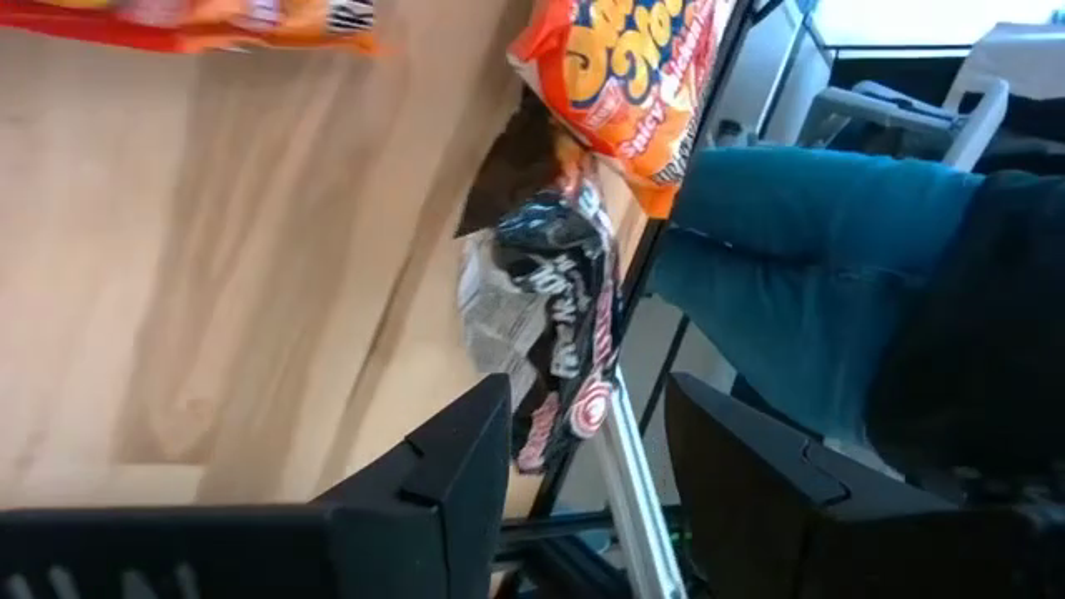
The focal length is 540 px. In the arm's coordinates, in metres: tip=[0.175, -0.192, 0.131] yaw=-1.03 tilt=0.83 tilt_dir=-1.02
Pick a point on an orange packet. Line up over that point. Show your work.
Orange packet: pixel (611, 57)
Spot straight below the gripper: (302, 280)
Offset right in the picture ≈ 0.111 m
Offset up in the picture ≈ 0.076 m
Picture right, in the arm's axes = (cos(yaw), sin(yaw)) = (cos(-1.03), sin(-1.03)) = (0.515, -0.857)
Picture up, in the arm's axes = (-sin(yaw), cos(yaw)) = (0.857, 0.515)
Move = offset right · picture right + offset up · picture up = 0.111 · (0.515, -0.857) + 0.076 · (0.857, 0.515) = (0.122, -0.056) m
New position = tip + move = (0.175, -0.192) + (0.122, -0.056) = (0.297, -0.248) m
Distance to move = √(0.122² + (-0.056)²) = 0.134 m
Lined up to begin with (within 0.02 m)? 0.134 ≥ 0.02, so no
